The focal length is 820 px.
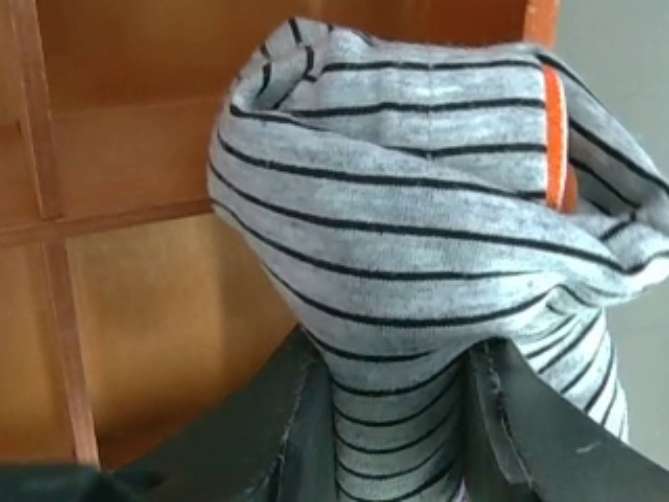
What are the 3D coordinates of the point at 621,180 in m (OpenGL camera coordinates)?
(0.042, 0.010, -0.117)

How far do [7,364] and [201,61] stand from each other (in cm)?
7.9

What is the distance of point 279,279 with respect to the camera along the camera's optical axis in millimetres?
115

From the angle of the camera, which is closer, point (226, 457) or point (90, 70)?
point (226, 457)

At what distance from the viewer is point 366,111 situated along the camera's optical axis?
10.9 cm

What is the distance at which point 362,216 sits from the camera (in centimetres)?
10.6

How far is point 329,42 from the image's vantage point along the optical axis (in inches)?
4.41

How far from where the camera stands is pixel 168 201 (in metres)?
0.134

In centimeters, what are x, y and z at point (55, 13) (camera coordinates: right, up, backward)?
(-5.1, 4.4, -15.3)

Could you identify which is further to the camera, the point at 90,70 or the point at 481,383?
the point at 90,70

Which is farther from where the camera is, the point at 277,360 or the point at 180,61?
the point at 180,61

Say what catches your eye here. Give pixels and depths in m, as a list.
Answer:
- limp striped boxer shorts (427, 212): 0.105 m

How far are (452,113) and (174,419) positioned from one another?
130 mm

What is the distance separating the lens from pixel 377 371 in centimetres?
11.5

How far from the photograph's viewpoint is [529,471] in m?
0.077

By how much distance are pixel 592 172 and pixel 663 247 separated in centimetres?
1.5

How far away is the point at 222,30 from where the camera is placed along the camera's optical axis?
167 millimetres

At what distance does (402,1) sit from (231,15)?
0.128 feet
